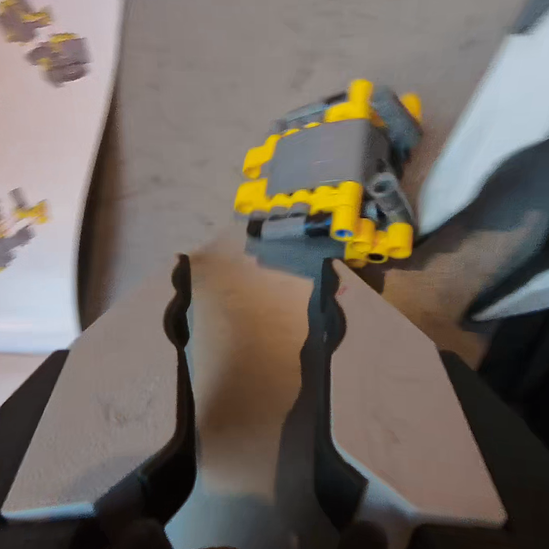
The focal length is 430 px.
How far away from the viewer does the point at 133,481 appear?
64 mm

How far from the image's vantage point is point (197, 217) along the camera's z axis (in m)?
0.16

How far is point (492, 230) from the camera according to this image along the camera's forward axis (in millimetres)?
161

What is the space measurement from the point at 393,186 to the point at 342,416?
7.9cm

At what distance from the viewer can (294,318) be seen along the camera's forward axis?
15.1 cm

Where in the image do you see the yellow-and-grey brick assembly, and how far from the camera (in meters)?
(327,177), 0.136 meters

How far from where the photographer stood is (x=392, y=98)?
0.15 metres

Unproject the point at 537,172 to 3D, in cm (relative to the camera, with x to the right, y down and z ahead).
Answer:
(9.8, -3.7, 16.8)

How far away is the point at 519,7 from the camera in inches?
7.47

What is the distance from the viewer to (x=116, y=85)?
180 millimetres

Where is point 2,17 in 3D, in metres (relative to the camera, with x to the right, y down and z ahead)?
(-0.119, -0.110, 0.188)

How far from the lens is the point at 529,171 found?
16.8 centimetres
